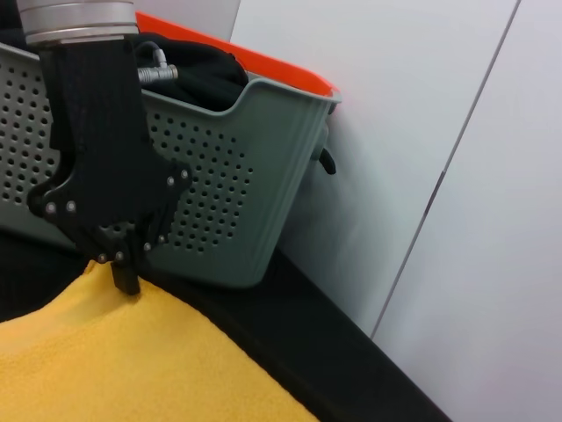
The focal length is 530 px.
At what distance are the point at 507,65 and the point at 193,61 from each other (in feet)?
0.874

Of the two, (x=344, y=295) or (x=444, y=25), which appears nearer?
(x=444, y=25)

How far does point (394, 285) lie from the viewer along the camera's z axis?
54.7 cm

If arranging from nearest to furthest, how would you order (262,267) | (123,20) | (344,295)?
(123,20), (262,267), (344,295)

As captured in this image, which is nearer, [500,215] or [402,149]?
[500,215]

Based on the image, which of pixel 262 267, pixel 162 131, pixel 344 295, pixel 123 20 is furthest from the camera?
pixel 344 295

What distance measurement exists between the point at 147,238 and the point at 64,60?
0.126 meters

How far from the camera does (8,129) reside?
0.417 metres

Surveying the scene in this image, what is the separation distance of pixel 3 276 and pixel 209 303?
0.163 metres

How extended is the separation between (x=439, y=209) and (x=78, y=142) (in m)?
0.344

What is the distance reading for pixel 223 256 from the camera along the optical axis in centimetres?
47.6

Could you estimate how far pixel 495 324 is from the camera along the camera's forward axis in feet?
1.507

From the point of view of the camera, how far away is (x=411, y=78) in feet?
1.767

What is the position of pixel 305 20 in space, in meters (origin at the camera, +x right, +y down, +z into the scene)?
(0.022, -0.234, 0.648)

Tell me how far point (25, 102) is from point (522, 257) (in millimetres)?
413

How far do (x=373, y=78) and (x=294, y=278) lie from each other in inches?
9.16

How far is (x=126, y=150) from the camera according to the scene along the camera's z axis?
29.2 cm

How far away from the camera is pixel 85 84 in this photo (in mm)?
271

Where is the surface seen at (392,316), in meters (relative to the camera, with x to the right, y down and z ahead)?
(0.109, 0.106, 0.547)

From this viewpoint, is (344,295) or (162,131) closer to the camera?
(162,131)

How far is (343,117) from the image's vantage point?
0.612 metres

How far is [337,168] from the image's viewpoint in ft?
2.026

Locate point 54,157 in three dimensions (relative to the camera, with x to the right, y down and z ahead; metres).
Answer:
(-0.184, -0.044, 0.424)
